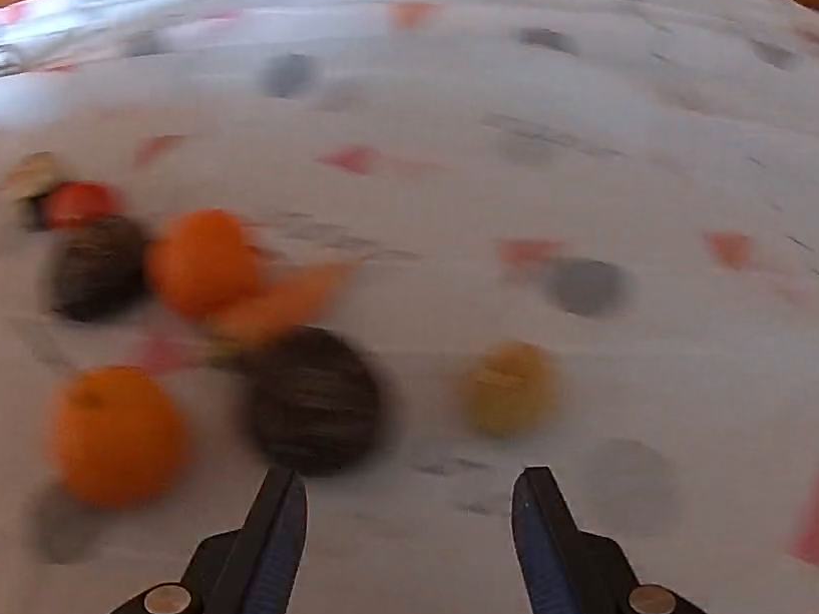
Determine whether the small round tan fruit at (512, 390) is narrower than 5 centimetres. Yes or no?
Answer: yes
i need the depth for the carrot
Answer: 19.7 centimetres
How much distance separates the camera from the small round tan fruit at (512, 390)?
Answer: 16.3 centimetres
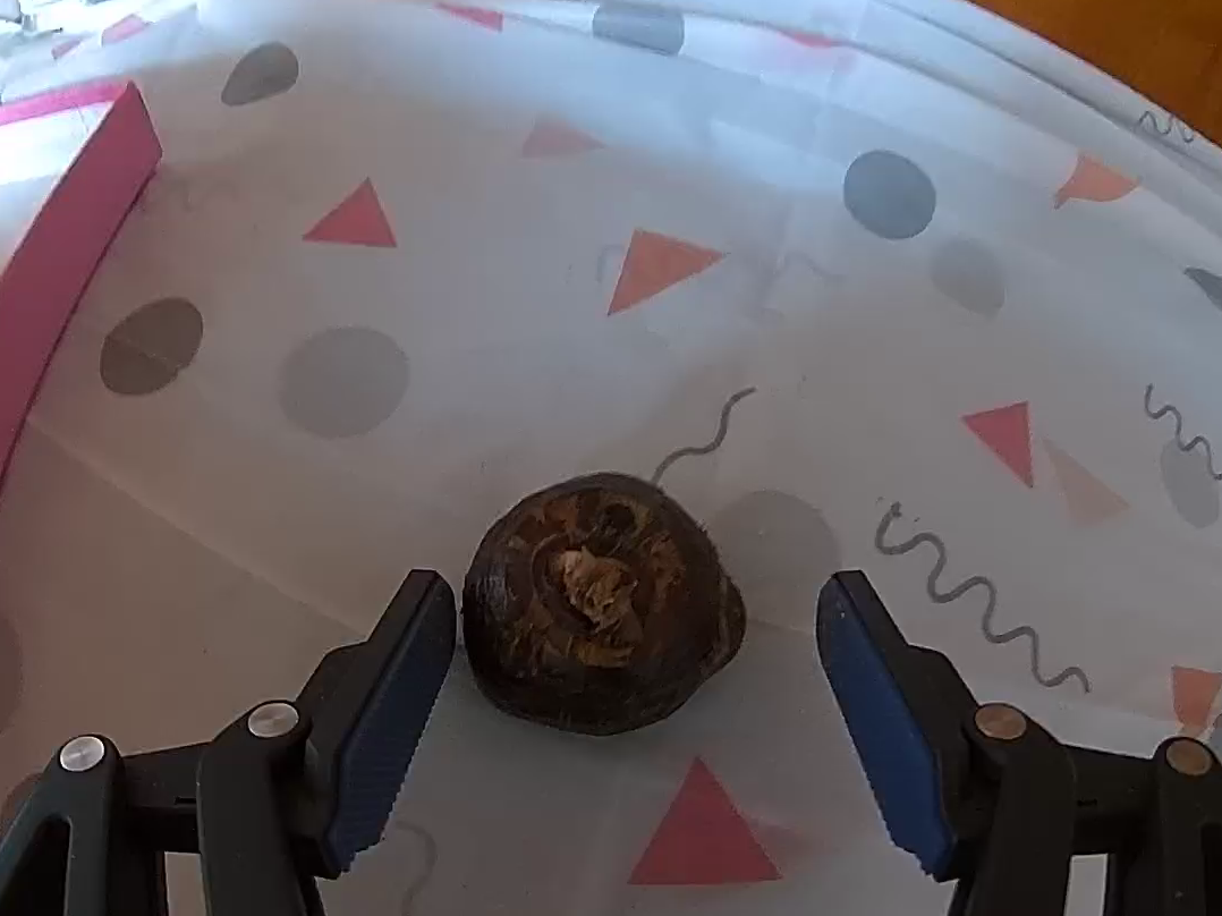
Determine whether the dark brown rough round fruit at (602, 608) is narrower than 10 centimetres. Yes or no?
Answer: yes
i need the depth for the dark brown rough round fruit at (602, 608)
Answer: 10.5 centimetres
